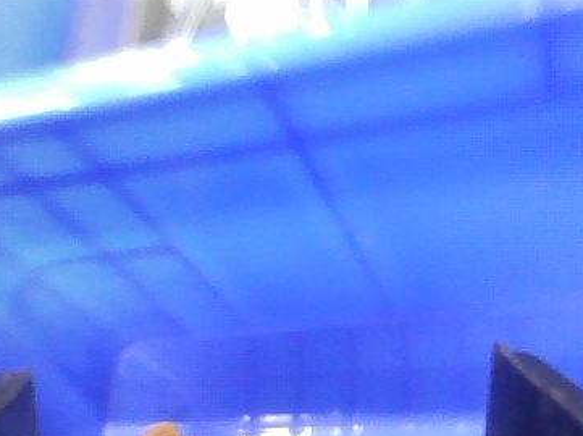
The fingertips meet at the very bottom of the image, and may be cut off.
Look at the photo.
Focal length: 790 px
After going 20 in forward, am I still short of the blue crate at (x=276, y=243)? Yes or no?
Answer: No.
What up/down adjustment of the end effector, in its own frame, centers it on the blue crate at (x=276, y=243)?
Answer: Down: 1.7 in.
